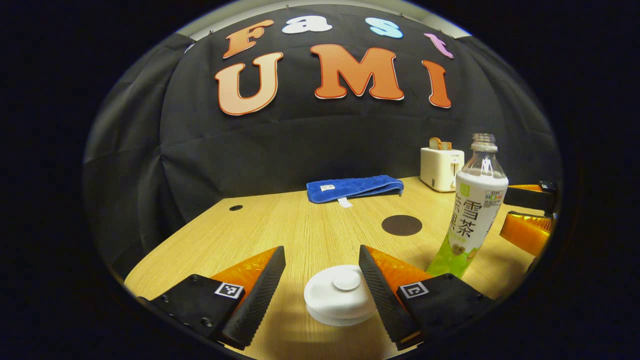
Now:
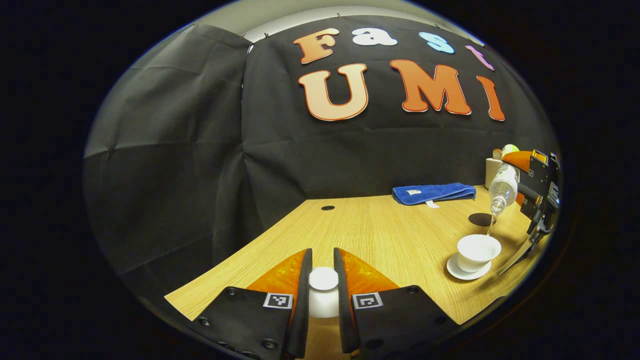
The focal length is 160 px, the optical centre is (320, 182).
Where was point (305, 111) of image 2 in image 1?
[216, 107]
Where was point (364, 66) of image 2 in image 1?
[280, 54]
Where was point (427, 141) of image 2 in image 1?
[343, 131]
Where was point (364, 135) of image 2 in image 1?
[270, 128]
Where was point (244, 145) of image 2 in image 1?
[162, 147]
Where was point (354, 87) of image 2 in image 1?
[264, 77]
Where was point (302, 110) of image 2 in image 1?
[214, 106]
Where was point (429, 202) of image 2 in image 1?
[342, 199]
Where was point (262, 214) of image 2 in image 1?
[186, 217]
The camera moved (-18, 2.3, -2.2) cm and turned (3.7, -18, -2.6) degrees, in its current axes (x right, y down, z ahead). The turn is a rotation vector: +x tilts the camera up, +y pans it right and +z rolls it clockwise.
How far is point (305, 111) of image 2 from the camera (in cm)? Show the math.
Match in image 1: (216, 107)
Lens distortion: too large to triangulate
Depth ≈ 64.8 cm
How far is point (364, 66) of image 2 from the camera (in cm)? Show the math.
Match in image 1: (280, 54)
Lens distortion: too large to triangulate
Depth ≈ 51.5 cm
